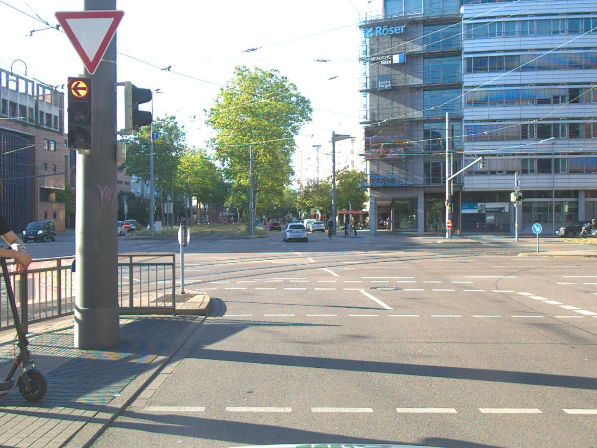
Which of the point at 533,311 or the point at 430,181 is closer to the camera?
the point at 533,311

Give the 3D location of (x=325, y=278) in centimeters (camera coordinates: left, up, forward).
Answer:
(-73, -143, 1656)

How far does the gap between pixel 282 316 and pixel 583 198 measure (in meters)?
56.8

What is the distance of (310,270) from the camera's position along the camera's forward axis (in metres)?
19.2

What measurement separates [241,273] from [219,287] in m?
3.99

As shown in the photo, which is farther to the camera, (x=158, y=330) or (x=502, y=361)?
(x=158, y=330)

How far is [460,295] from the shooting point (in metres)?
12.9

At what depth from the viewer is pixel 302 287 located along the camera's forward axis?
1444 centimetres

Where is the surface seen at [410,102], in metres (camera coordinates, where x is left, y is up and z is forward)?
(-11.78, 12.20, 62.99)

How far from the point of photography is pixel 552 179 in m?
58.7

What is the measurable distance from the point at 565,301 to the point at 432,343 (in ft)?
18.6

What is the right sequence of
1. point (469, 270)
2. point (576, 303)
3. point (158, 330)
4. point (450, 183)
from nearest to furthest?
1. point (158, 330)
2. point (576, 303)
3. point (469, 270)
4. point (450, 183)

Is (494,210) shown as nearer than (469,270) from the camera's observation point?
No

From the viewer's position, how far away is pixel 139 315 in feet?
32.6

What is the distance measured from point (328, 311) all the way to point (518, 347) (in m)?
3.77

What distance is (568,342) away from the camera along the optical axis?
7847 mm

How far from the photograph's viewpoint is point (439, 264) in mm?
21026

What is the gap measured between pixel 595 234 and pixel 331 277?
3749 centimetres

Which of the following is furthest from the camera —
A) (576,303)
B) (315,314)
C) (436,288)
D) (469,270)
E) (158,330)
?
(469,270)

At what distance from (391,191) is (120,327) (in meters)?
56.7

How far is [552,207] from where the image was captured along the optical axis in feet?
191

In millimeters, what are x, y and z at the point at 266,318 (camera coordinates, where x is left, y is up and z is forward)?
(511, -1447, 9706)

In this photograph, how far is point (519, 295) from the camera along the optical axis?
13.0 m
